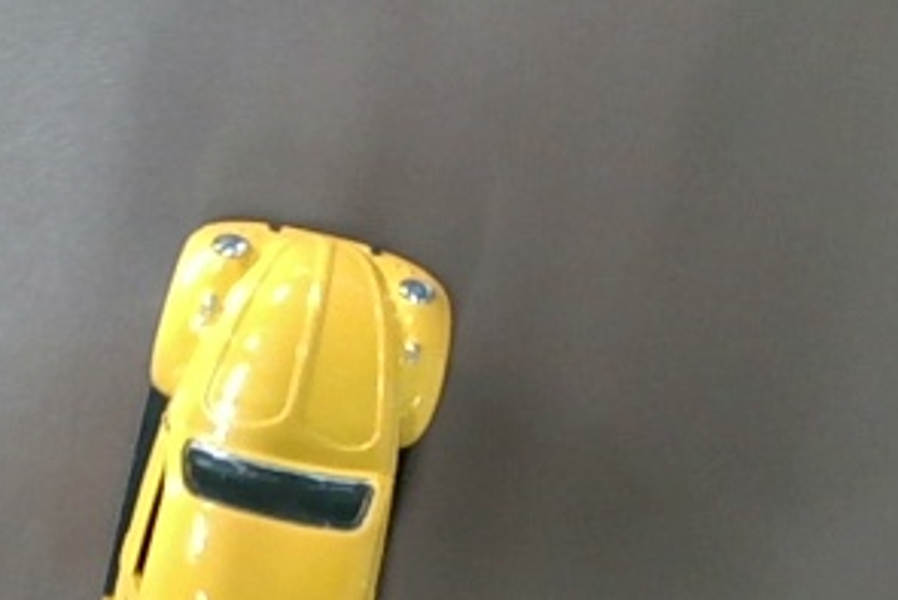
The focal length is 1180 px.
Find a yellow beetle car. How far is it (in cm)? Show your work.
Location: (305, 342)
Endpoints: (125, 508), (374, 576)
Span in the image = sqrt((374 - 125)**2 + (576 - 508)**2) = 258 px
Actual span ~ 4.1 cm
Distance from the camera = focal length * actual span / span in the image = 1180 * 4.1 / 258 = 18.8 cm
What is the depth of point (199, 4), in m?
0.204
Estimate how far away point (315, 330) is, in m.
0.186
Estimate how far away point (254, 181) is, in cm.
20.8
